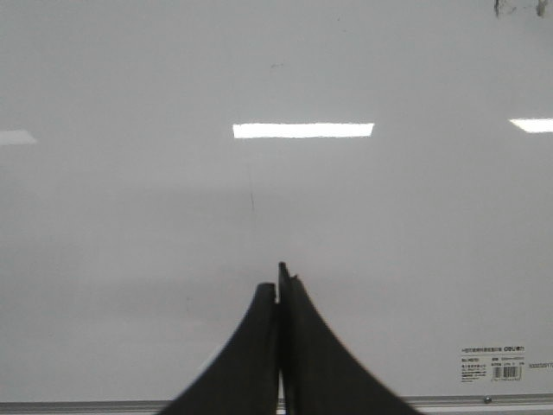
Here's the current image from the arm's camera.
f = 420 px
Input: Figure out the length of the sticker located at (498, 363). In mm, please. Tell me briefly.
Output: Around 52 millimetres, longest side.
Input: Give me the range from the camera to the sticker located at (498, 363). In mm, please. Answer in a sentence.
Output: Its depth is about 339 millimetres.
